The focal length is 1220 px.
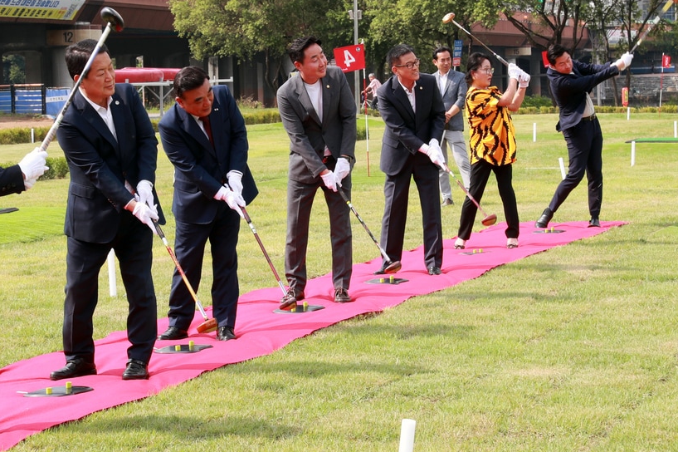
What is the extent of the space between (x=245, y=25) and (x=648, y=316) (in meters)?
52.0

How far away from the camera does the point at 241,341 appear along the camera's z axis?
794 centimetres

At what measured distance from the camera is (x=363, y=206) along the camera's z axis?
664 inches

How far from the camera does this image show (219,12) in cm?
5846

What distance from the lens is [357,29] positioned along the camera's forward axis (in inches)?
2259

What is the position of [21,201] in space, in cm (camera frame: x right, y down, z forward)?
(-491, -38, 1863)

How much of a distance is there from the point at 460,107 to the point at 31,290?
6.49 metres

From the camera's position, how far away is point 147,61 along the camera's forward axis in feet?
237

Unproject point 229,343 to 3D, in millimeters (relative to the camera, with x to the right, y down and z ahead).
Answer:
(-712, 763, 7904)

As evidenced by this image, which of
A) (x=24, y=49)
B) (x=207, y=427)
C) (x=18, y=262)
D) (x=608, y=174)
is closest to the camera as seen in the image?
(x=207, y=427)

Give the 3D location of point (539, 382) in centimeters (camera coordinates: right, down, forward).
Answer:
(108, 84, 662)

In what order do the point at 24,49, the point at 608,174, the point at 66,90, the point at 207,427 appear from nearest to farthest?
the point at 207,427 < the point at 608,174 < the point at 66,90 < the point at 24,49

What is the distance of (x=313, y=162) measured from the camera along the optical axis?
30.2 feet

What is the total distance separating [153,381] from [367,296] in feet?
9.84

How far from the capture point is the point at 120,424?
6.05 m

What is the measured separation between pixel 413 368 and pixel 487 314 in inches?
67.7

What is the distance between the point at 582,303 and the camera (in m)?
9.00

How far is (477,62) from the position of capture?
12153 mm

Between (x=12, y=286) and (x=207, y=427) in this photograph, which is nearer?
(x=207, y=427)

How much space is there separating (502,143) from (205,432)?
6800mm

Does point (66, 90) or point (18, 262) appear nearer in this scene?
point (18, 262)

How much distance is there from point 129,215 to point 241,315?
6.81 ft

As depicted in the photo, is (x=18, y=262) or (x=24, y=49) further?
(x=24, y=49)
